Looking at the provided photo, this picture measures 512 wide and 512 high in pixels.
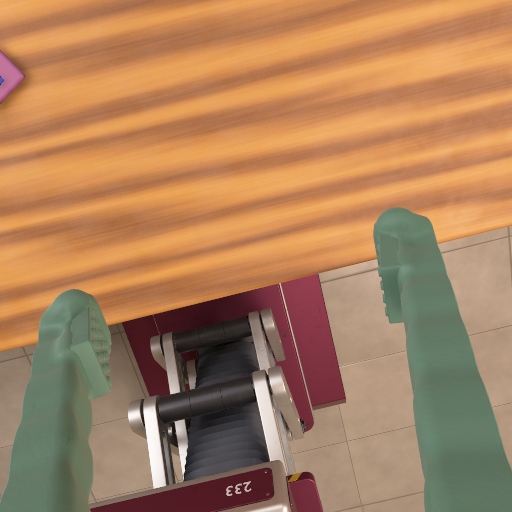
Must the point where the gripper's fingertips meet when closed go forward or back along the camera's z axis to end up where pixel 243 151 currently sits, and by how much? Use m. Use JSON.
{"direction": "forward", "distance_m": 0.424}

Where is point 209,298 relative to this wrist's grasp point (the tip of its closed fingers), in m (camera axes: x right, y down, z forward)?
(-0.057, 0.049, 0.489)

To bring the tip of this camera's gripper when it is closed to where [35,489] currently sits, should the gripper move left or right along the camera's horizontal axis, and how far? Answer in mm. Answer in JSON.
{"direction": "left", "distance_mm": 33}

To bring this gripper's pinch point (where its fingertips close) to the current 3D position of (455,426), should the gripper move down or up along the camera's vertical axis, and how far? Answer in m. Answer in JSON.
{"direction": "down", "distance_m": 0.018}

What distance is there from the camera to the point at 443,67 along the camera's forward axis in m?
0.57

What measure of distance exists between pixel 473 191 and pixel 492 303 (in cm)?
102.8

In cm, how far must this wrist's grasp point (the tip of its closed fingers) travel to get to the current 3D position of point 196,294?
49.2

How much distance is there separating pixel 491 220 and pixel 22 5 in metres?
0.62

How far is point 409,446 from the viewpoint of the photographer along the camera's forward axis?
169.3 centimetres

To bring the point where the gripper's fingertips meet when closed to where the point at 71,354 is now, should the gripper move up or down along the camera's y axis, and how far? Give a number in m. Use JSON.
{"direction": "down", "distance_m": 0.019}

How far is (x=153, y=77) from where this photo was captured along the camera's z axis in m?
0.56

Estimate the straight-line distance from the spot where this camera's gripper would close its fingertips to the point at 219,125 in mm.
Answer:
445

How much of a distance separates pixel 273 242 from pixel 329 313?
2.990 ft

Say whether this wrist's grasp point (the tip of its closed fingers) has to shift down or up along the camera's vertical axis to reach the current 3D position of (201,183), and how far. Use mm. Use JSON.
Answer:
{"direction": "up", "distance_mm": 98}

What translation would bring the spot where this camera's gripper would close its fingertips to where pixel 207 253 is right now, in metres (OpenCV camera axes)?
(-0.057, -0.012, 0.466)

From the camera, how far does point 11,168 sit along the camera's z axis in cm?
59.0

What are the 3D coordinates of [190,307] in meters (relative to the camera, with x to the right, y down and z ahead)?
(-0.158, 0.124, 1.182)

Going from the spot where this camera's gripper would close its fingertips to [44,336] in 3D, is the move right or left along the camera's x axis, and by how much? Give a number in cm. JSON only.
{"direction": "left", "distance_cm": 5.9}

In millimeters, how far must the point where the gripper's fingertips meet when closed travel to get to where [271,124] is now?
447

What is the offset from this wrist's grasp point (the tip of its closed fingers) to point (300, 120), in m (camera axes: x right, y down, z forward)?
(0.060, -0.171, 0.414)
